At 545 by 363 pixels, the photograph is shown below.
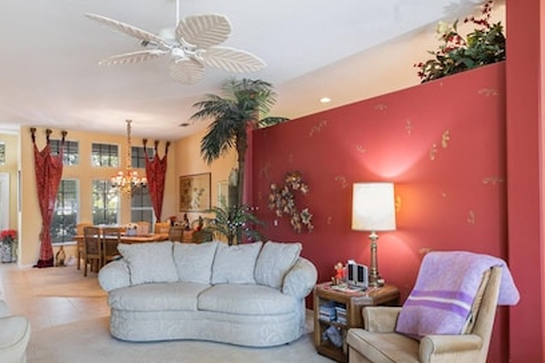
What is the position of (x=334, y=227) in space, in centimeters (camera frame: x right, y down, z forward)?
(69, 52, 423)

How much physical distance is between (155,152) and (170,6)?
6.80m

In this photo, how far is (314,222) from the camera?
4461mm

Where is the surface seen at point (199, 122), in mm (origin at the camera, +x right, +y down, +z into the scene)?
(-1433, -1155, 7568)

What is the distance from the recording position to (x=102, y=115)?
6886 mm

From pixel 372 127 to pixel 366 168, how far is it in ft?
1.34

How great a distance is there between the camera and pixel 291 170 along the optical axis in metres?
4.79

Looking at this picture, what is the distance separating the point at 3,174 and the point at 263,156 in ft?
23.0

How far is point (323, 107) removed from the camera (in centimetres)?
657

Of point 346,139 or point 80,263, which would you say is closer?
point 346,139

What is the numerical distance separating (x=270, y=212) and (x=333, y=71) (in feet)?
6.45

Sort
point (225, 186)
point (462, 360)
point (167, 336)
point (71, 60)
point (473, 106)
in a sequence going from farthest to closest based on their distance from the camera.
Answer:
point (225, 186) > point (71, 60) > point (167, 336) > point (473, 106) > point (462, 360)

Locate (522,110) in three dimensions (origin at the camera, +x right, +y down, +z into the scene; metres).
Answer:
(1.68, -0.48, 2.60)

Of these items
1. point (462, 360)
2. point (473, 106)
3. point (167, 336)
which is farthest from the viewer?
point (167, 336)

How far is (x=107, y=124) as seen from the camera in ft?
25.5

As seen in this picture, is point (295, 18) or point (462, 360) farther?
point (295, 18)

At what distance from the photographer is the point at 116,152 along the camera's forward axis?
913 centimetres

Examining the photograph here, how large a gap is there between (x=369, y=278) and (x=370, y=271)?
77mm

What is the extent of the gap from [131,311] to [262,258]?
1377 millimetres

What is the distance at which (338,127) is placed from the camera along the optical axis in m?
4.18

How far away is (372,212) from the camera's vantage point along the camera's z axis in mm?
3266

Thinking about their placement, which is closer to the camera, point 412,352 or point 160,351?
point 412,352

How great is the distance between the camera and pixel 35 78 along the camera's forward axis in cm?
480
